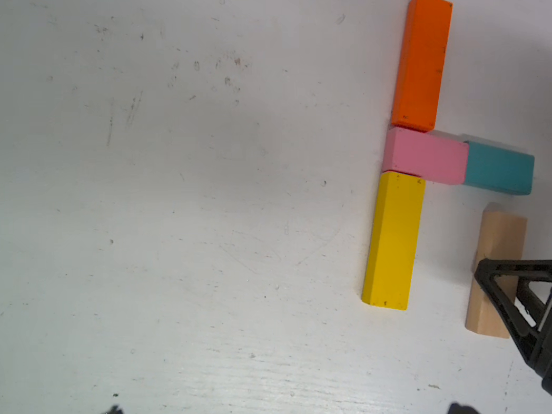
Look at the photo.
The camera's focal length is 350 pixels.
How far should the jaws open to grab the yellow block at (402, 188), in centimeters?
Around 3.2 cm, I'd say.
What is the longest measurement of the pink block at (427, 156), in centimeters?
Roughly 6.2 cm.
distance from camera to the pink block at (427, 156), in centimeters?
It's roughly 25.1 cm from the lens.
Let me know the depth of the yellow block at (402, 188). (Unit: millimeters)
The depth is 246 mm.
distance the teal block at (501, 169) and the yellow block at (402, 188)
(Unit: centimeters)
About 8.2 cm apart.
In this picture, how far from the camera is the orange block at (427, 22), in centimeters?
Maybe 25.0 cm.
